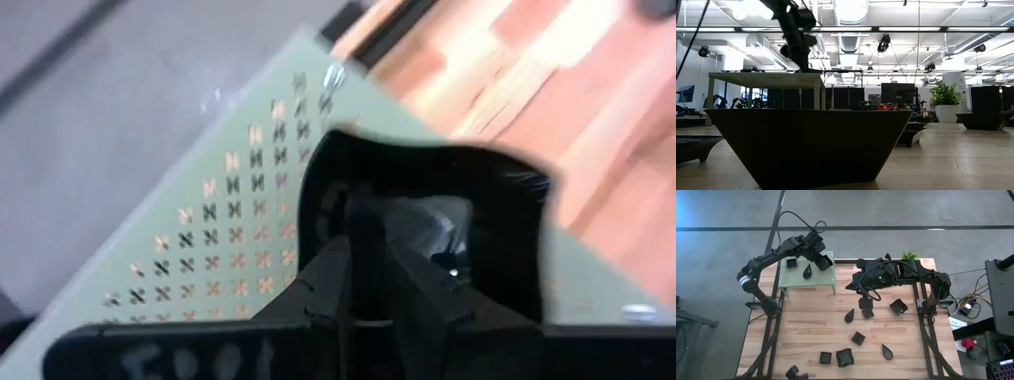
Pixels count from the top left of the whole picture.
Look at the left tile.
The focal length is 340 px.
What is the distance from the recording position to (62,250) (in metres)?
1.098

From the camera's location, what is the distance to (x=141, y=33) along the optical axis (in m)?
1.208

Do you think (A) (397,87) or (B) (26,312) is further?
(B) (26,312)

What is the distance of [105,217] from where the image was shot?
3.646 ft

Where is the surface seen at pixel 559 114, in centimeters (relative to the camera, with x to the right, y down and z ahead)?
(20.4, -7.4, 31.7)

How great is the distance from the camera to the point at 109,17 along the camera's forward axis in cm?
122.6

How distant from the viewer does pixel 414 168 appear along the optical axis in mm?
128

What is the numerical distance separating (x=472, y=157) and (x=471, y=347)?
3.34 inches

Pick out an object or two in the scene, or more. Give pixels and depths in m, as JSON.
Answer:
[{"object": "square plate", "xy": [424, 232], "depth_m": 0.130}]

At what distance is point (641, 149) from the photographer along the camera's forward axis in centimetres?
31.1

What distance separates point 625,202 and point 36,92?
163.6cm

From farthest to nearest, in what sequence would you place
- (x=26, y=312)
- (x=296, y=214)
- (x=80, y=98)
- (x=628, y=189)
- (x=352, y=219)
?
1. (x=80, y=98)
2. (x=26, y=312)
3. (x=628, y=189)
4. (x=296, y=214)
5. (x=352, y=219)

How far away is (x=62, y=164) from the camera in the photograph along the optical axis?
3.744 feet

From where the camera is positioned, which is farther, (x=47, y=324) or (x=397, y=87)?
(x=397, y=87)

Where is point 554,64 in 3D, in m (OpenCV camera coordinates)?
(0.204, -0.123, 0.323)

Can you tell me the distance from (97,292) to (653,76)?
1.524ft

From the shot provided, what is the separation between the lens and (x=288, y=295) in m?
0.067

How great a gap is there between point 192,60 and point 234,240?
123.2 cm
